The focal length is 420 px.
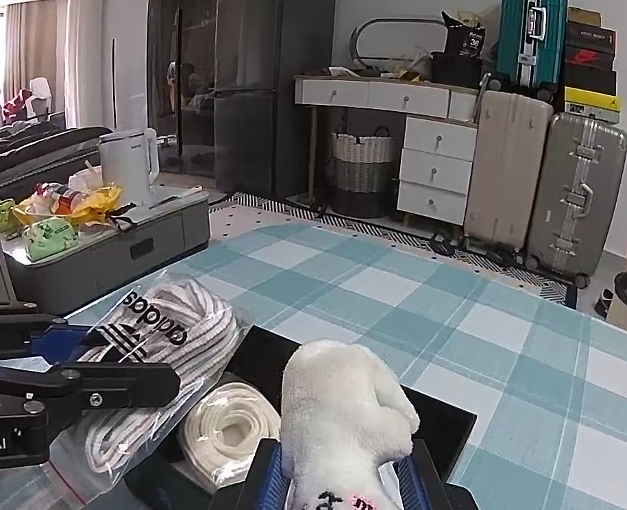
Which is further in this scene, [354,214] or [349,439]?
[354,214]

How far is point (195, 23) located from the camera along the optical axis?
96.63 inches

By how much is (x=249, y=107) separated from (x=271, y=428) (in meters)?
2.323

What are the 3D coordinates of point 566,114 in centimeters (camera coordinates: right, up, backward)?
(101.8, 64.8, -147.0)

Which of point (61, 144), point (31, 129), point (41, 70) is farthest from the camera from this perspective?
point (41, 70)

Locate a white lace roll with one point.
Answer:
(229, 430)

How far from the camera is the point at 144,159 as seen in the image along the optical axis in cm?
112.7

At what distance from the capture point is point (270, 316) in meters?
0.427

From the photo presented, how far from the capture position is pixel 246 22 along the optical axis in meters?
2.158

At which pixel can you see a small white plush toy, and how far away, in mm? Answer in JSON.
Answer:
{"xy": [342, 451], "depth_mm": 97}

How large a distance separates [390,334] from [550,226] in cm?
153.3

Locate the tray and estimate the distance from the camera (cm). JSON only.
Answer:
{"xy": [449, 423], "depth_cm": 20.5}

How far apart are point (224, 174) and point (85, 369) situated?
8.407ft

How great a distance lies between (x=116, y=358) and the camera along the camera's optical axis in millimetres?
164

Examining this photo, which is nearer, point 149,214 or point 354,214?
point 149,214

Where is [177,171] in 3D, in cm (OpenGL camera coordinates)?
(-103.7, 68.1, -310.7)

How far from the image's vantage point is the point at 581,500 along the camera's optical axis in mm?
212

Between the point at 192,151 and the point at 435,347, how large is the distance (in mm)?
2875

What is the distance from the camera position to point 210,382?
178mm

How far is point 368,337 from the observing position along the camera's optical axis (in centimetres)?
39.7
